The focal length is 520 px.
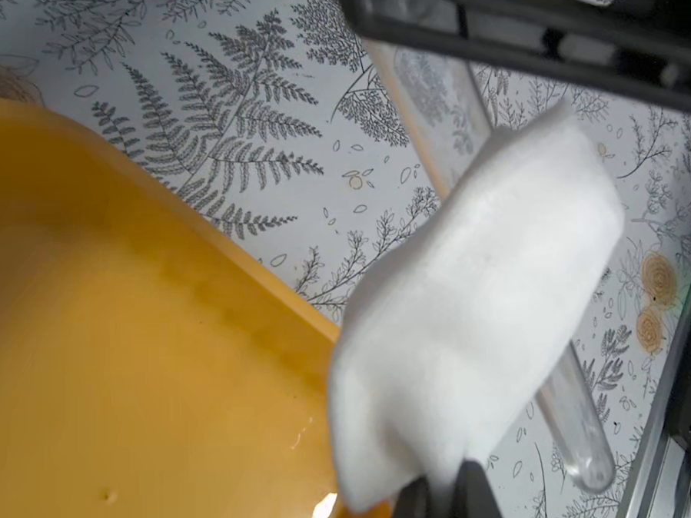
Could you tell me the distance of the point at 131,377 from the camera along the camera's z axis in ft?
0.767

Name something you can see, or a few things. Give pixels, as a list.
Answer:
- test tube (574, 426)
- white cloth (478, 283)

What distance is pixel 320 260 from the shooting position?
0.274 m

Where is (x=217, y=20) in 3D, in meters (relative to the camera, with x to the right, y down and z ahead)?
(-0.065, -0.118, 0.274)

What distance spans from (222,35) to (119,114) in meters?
0.064

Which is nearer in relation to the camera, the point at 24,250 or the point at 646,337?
the point at 24,250

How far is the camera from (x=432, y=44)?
0.068 meters

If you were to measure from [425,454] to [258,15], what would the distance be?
0.836ft

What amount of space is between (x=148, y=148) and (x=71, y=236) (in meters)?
0.047

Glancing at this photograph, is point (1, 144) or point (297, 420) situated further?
point (297, 420)

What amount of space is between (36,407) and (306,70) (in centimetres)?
18.5

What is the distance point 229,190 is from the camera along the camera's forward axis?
26.3cm

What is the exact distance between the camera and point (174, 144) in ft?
0.843

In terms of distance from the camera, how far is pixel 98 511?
0.224 meters

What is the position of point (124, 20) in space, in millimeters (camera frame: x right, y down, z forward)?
(-103, -108, 258)

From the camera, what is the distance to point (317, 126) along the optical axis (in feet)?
0.935

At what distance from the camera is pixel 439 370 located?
9.2 centimetres

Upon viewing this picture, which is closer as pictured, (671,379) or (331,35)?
(331,35)
